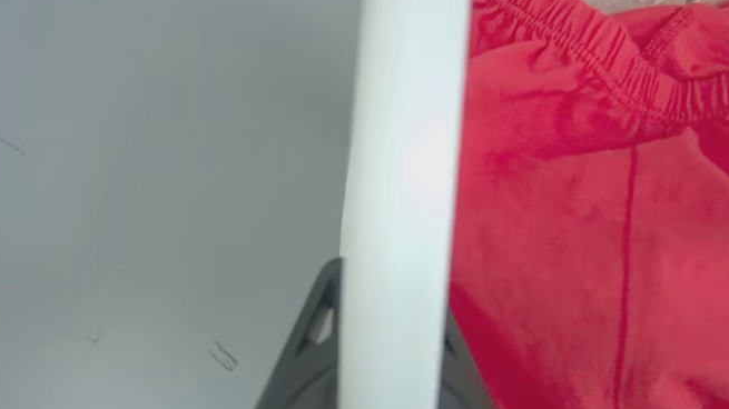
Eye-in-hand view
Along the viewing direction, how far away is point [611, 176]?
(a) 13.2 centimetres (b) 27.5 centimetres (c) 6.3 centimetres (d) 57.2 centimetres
(a) 13.2 centimetres
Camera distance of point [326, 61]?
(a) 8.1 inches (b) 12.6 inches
(a) 8.1 inches
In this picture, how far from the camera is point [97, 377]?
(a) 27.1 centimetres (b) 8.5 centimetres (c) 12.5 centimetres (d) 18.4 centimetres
(d) 18.4 centimetres
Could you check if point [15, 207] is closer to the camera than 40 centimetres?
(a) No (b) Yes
(b) Yes
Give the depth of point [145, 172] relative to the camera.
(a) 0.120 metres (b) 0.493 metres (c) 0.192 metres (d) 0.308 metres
(c) 0.192 metres
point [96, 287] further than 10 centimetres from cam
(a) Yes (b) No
(a) Yes
